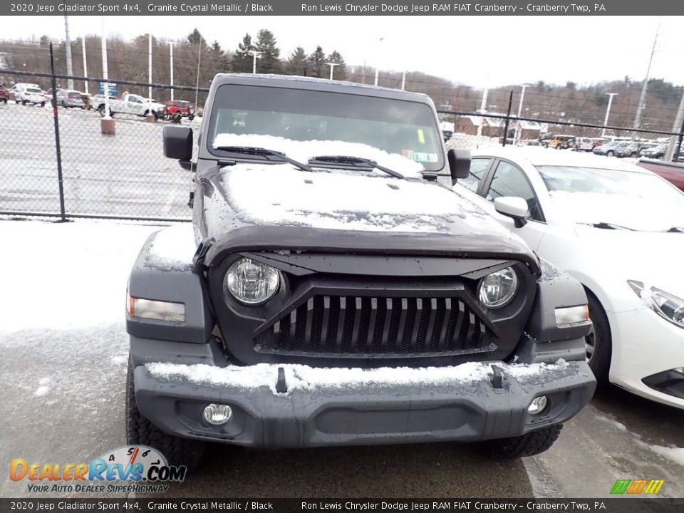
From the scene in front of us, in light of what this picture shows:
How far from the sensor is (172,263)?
2055 mm

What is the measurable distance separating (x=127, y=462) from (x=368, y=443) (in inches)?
49.1

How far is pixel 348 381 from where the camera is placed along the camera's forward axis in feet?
6.27

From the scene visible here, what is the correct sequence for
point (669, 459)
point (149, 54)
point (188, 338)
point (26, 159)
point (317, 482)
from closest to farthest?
1. point (188, 338)
2. point (317, 482)
3. point (669, 459)
4. point (26, 159)
5. point (149, 54)

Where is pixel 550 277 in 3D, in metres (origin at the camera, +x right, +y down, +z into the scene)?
(1.02, 0.10, 2.34)

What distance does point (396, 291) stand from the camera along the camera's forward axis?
198 centimetres

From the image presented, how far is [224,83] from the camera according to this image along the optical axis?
11.2 ft

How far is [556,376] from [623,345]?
4.29 ft

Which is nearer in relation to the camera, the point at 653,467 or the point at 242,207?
the point at 242,207

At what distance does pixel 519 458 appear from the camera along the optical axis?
272 centimetres

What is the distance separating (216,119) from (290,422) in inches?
90.5

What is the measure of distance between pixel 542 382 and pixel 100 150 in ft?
58.0

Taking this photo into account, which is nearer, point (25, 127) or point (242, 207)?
point (242, 207)

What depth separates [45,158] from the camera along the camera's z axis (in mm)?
13727

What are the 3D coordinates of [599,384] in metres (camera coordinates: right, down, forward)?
(1.81, 0.90, 3.36)

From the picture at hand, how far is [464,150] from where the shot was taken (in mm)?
3652

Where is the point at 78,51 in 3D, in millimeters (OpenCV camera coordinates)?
(-16220, -12620, 29406)

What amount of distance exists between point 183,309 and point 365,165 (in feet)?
5.65

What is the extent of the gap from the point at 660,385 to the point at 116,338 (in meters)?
3.90

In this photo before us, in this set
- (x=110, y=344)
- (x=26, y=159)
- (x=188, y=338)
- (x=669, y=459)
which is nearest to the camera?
(x=188, y=338)

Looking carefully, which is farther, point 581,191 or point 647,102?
point 647,102

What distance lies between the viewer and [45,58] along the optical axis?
44.3ft

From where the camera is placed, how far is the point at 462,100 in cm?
1831
